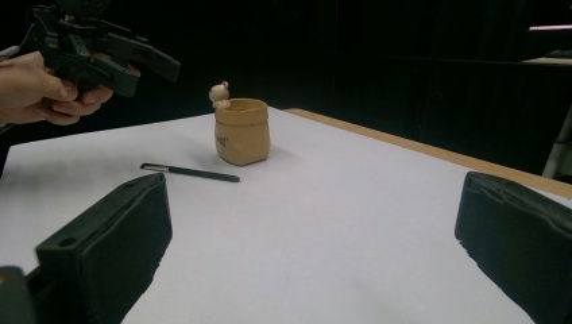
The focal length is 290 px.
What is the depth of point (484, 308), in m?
0.189
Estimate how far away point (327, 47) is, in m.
1.489
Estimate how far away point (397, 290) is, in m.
0.203
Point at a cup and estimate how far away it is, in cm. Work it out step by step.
Pixel: (240, 126)
Edge pixels: (215, 132), (269, 132)
Size in pixels = 269 - 215 = 54 px
Physical size ~ 7.4 cm
Distance from the camera = focal length * physical size / size in pixels = 290 * 7.4 / 54 = 39.7 cm
